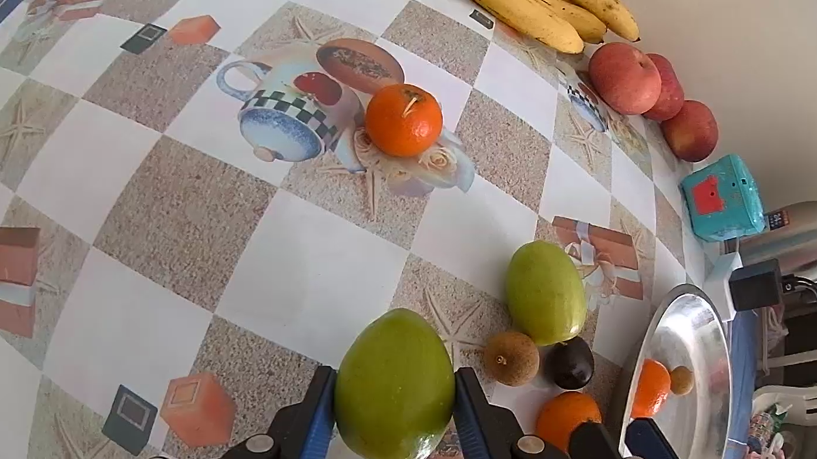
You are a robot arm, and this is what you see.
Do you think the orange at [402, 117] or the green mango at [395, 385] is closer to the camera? The green mango
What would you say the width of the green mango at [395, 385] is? About 3.8 cm
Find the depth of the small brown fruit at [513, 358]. About 15.0 cm
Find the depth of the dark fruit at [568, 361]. About 16.5 cm
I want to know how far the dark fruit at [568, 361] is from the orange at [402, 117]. About 14.2 cm
